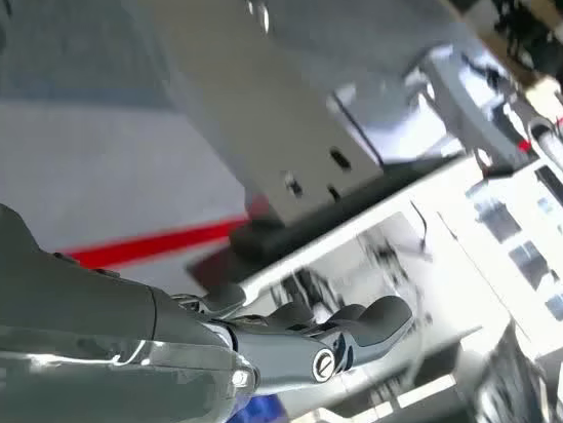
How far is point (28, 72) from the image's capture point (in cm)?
139.3

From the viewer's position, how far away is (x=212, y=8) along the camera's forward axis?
34.62 inches

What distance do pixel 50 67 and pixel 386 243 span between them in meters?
3.594

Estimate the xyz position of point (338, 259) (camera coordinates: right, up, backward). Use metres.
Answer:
(0.584, -0.482, -4.462)

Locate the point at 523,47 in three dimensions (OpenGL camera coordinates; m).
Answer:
(0.962, 0.650, -1.711)

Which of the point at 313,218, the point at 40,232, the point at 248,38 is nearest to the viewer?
the point at 313,218

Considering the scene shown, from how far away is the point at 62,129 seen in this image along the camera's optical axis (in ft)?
5.526

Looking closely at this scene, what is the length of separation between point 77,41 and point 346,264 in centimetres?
350.9

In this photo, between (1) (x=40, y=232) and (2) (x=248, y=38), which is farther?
(1) (x=40, y=232)

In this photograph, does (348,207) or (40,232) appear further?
(40,232)

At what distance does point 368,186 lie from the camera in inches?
28.45

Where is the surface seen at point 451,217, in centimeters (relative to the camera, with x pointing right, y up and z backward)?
(205.6, -6.8, -526.9)

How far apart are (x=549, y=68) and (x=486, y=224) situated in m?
3.755

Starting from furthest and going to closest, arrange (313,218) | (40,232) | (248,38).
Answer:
(40,232), (248,38), (313,218)

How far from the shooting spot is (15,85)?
4.636 ft

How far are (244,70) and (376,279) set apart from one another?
12.880 ft

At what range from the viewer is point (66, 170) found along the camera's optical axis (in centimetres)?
190.0

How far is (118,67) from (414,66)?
202.9cm

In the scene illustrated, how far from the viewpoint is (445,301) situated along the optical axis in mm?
4506

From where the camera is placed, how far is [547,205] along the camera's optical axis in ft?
15.466

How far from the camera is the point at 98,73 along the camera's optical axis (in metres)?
1.543

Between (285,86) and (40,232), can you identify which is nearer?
(285,86)

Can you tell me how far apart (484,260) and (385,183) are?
16.046 ft
